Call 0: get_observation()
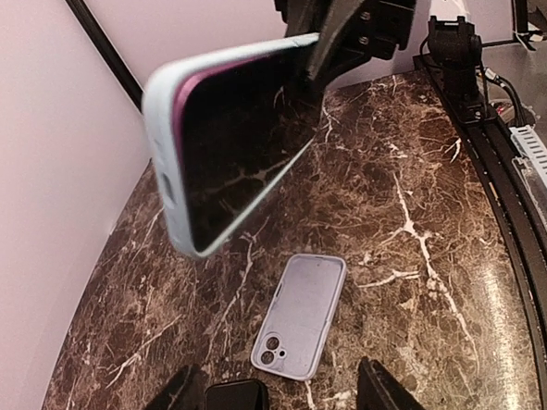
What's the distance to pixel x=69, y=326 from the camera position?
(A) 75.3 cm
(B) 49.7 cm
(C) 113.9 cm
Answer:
(B)
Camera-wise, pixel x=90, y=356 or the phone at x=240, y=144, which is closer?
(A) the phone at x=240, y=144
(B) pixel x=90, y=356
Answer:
(A)
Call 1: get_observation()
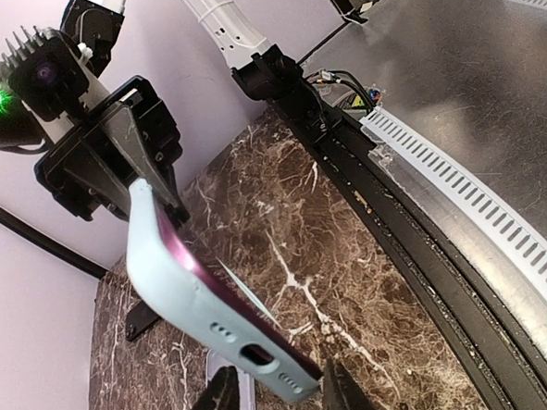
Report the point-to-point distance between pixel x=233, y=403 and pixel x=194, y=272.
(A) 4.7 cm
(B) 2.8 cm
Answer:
(A)
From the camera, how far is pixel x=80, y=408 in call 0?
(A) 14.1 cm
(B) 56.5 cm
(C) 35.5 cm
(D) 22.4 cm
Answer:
(C)
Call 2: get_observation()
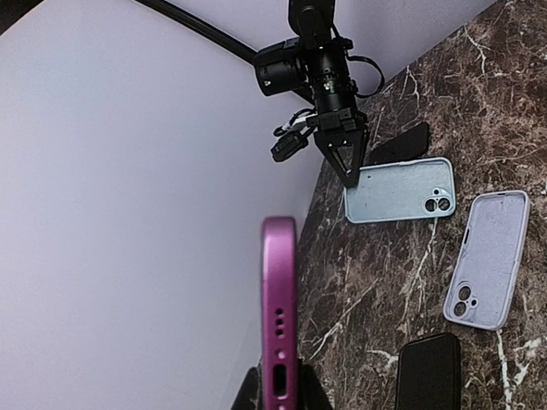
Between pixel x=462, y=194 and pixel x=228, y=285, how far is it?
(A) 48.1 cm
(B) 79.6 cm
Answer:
(A)
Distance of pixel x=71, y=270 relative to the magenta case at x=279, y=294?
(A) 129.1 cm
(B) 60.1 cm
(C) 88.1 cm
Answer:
(B)
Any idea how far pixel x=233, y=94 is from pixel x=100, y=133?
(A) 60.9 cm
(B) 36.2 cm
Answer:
(B)
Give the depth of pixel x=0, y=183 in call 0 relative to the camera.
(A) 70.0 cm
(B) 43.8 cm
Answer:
(B)
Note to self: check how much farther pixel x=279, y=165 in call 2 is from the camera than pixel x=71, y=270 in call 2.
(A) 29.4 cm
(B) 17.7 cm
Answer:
(A)
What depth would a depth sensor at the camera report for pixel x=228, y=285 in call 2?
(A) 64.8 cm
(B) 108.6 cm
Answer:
(A)
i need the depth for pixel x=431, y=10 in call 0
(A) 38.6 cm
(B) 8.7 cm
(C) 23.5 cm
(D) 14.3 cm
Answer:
(A)
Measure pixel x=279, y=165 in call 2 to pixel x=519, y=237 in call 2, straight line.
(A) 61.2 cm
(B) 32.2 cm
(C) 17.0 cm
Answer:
(A)
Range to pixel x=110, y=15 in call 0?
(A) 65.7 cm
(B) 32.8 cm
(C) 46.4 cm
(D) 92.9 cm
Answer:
(A)
